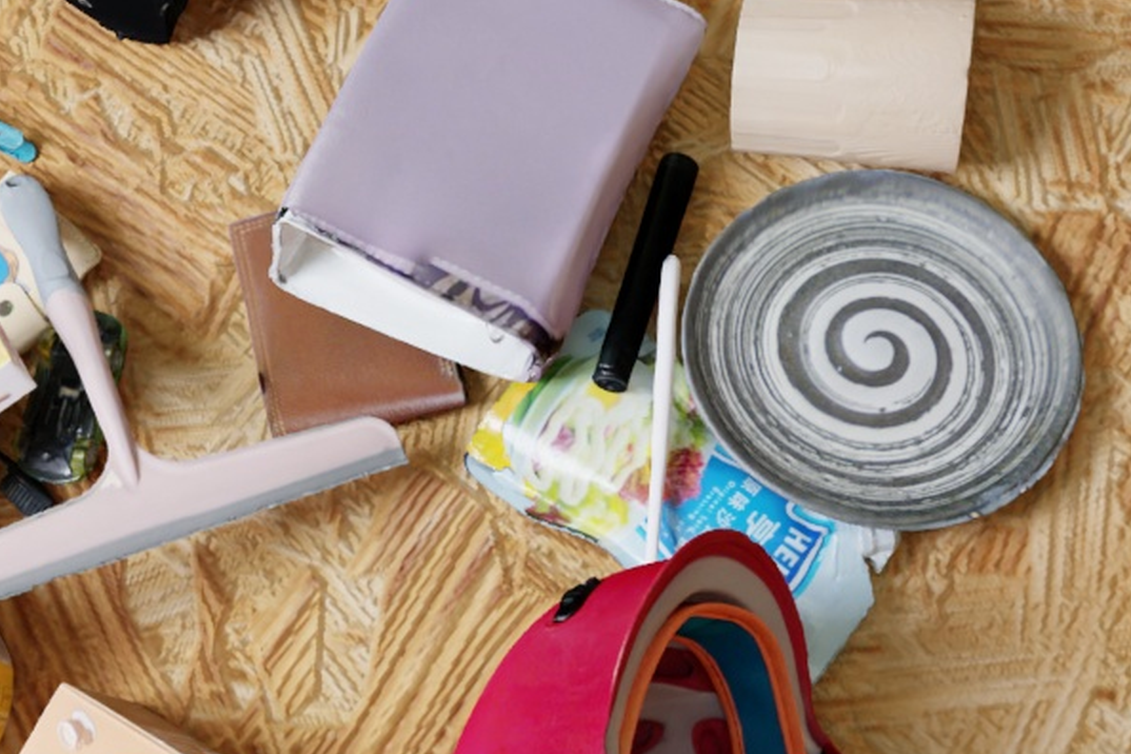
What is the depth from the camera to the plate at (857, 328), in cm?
80.3
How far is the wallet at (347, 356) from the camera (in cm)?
87.6
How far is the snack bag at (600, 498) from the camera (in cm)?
80.6
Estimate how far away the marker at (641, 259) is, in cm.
83.3
